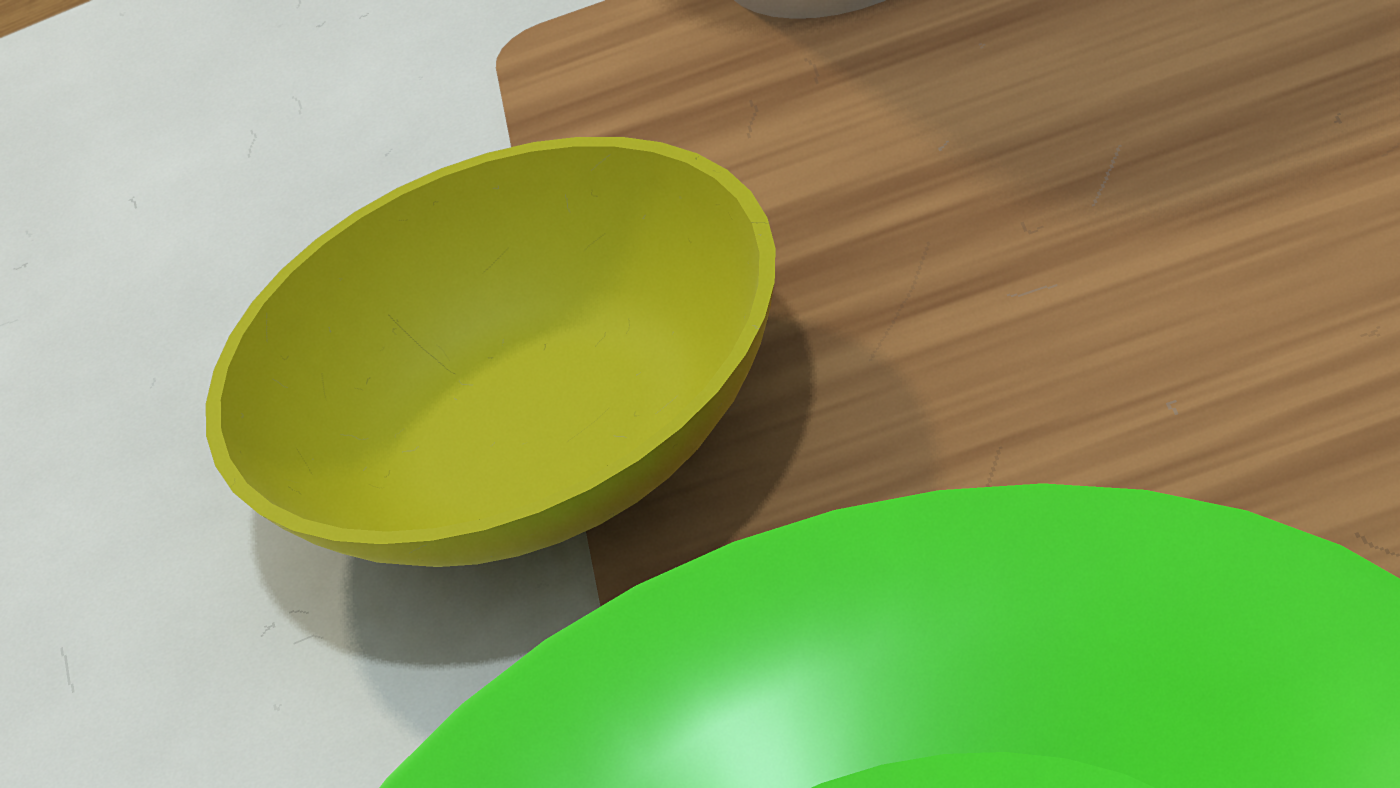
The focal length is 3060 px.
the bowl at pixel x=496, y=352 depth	59 cm
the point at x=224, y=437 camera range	56 cm
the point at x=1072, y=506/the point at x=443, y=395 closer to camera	the point at x=1072, y=506
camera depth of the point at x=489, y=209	60 cm
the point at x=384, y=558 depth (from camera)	53 cm
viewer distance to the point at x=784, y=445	55 cm
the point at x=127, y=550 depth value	59 cm
